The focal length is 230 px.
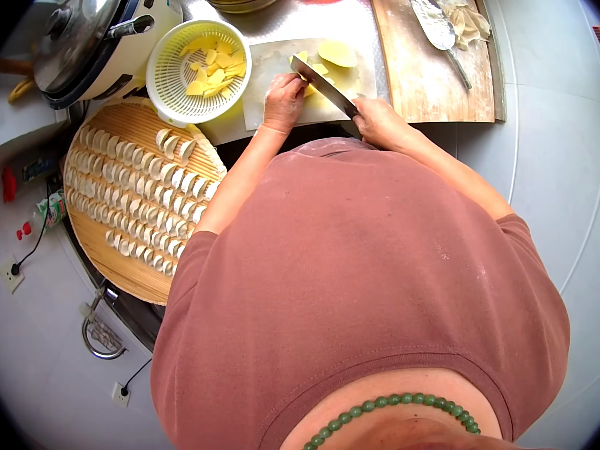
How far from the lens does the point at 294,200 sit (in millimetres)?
207

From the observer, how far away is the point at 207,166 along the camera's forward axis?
460 mm

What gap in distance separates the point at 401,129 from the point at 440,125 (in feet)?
2.134

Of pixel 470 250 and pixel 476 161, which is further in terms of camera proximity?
pixel 476 161

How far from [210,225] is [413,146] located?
309 mm

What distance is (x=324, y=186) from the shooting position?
8.36 inches

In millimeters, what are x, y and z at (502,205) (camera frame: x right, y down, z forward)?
(299, -30, 242)

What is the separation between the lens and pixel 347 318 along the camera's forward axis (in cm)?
14.0

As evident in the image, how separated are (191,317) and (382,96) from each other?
1.737 ft

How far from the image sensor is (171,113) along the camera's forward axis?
0.365 m

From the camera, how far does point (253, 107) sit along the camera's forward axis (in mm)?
438

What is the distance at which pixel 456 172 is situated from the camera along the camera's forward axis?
0.895 feet

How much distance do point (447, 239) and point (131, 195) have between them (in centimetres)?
64.7

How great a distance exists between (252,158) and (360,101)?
7.73 inches

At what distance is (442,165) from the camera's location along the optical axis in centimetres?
27.7

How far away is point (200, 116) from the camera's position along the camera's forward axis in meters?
0.390

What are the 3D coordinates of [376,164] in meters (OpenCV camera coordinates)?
(0.079, -0.063, 0.223)

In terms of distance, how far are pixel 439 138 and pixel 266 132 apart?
0.746 m

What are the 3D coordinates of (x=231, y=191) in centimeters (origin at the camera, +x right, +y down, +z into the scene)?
(-10.4, -5.0, 33.8)
